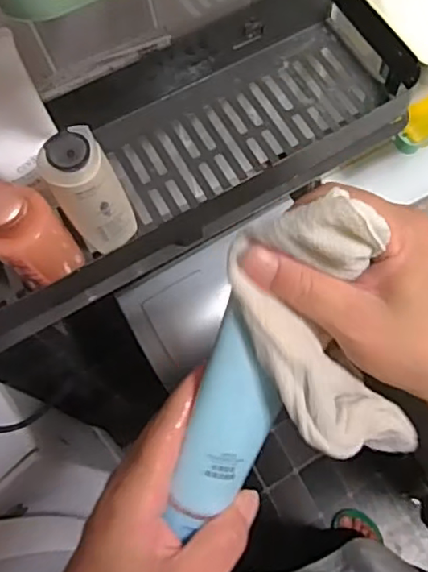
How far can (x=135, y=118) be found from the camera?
1.490 ft

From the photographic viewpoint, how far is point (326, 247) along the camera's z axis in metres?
0.246

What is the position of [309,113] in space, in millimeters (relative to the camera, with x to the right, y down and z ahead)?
(76, -137, 442)

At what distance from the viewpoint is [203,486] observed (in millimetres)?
305

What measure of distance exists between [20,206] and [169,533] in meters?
0.182

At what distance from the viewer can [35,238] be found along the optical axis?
1.123 ft

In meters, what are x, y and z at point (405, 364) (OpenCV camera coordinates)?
(0.087, 0.033, 0.265)

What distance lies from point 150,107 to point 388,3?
0.695 feet

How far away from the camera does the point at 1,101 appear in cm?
33.5

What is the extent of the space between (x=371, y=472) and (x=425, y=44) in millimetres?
1136

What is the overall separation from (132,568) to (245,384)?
9.7 centimetres

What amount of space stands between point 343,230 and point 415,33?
279mm

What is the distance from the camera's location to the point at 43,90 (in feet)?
1.283

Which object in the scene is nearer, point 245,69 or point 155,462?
point 155,462

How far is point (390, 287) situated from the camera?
0.259 m

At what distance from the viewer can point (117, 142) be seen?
447 mm

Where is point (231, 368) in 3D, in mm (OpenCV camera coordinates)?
(9, 36, 286)

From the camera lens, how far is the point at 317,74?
1.488 feet

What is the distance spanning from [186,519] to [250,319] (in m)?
0.114
